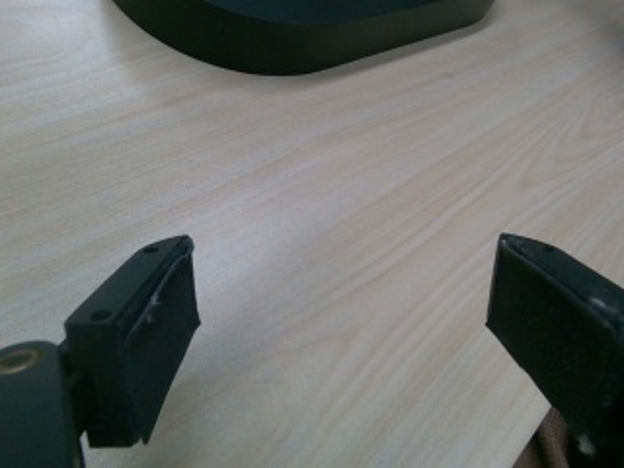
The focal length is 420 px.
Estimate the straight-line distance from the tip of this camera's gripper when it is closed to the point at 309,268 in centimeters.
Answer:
5.1

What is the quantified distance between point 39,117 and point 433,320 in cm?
17.0

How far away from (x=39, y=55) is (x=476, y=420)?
0.221 metres

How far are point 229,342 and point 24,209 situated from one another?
8.1 cm

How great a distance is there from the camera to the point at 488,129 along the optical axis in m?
0.245

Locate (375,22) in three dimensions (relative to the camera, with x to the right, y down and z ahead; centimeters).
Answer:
(3.2, -10.8, 21.6)

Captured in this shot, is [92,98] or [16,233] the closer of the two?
[16,233]

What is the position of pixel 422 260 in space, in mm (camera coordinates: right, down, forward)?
(47, 11, 183)

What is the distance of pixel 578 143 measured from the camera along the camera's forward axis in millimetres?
270

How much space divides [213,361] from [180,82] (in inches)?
4.80

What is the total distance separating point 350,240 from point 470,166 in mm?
91

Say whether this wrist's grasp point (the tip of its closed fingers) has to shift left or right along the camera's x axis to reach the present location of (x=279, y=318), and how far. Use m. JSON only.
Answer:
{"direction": "left", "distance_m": 0.018}

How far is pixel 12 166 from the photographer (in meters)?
0.143

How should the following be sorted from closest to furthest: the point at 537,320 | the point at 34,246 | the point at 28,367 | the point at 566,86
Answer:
the point at 28,367 < the point at 537,320 < the point at 34,246 < the point at 566,86

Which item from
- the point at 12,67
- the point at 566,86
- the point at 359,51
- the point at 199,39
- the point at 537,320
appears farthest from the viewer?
the point at 566,86

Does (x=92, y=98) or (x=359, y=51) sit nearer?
(x=92, y=98)

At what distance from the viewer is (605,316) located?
2.67 inches

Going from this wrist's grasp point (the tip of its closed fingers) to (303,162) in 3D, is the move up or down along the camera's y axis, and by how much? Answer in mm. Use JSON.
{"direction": "up", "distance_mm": 39}

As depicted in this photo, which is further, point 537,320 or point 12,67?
point 12,67

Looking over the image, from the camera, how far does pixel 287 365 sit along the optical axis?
14.3 centimetres

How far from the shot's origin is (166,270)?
0.083 m

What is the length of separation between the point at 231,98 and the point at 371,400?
5.49 inches

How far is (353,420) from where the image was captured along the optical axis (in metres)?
0.141

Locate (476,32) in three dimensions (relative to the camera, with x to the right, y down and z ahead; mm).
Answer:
(115, -141, 298)

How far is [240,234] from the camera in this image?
16.0cm

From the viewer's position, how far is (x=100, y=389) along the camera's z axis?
0.214ft

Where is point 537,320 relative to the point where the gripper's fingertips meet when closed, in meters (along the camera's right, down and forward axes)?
(0.037, 0.009, -0.031)
